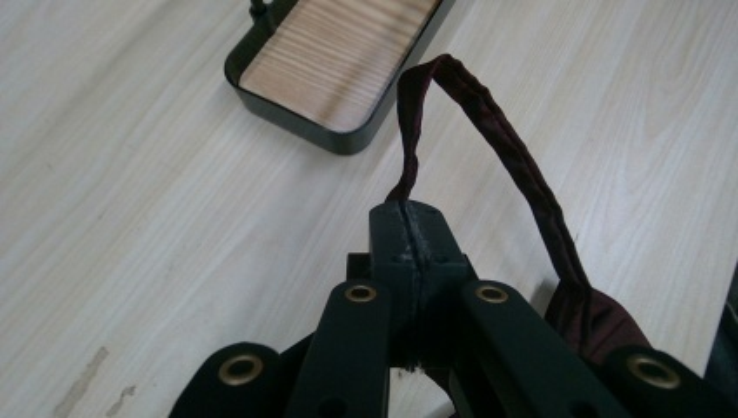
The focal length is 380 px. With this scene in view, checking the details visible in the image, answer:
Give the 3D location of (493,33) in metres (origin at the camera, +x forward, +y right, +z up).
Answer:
(0.270, 0.089, 0.126)

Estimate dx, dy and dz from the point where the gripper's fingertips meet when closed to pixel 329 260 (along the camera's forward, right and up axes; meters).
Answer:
(0.108, -0.033, -0.022)

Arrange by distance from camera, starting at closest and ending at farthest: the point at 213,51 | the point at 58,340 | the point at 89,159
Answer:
1. the point at 58,340
2. the point at 89,159
3. the point at 213,51

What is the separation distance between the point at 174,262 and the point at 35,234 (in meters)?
0.090

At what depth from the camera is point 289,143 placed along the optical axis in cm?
24.4

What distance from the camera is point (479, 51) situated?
265mm

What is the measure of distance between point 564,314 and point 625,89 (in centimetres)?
16.2

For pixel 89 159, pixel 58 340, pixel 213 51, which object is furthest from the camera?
pixel 213 51

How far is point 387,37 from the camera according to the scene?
0.847 ft

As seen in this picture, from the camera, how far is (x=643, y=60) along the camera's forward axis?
0.261m

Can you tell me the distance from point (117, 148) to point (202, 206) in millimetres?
73

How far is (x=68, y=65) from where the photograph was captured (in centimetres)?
26.5

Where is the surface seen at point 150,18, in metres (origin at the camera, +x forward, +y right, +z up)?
(0.277, -0.162, 0.141)

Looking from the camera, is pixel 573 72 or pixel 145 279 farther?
pixel 573 72

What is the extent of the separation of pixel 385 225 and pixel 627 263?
0.617ft

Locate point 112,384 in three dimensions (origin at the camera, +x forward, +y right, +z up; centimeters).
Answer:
(20.3, -13.9, -9.5)

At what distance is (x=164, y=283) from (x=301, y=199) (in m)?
0.093

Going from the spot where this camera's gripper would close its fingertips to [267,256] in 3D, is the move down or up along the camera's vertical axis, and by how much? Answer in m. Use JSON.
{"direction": "down", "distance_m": 0.021}

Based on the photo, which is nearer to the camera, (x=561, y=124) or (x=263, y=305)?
(x=263, y=305)

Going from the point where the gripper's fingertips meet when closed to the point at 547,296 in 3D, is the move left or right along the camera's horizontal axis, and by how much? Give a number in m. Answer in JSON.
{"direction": "right", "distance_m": 0.092}

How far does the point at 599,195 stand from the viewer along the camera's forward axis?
0.232 metres

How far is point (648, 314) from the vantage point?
0.211 meters

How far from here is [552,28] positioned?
10.65 inches

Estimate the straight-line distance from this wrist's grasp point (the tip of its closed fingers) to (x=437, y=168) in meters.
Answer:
0.134

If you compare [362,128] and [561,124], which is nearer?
[362,128]

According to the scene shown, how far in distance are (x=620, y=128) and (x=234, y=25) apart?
27.7cm

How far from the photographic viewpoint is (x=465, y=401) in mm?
71
